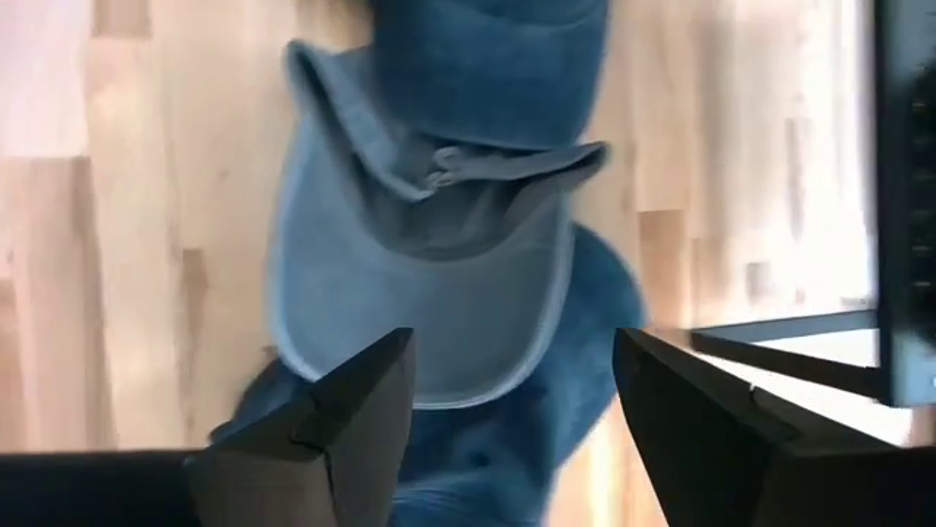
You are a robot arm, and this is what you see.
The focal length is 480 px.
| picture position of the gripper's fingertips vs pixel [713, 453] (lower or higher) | higher |
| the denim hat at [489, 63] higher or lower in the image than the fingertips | higher |
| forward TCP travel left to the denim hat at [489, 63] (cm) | 21.2 |
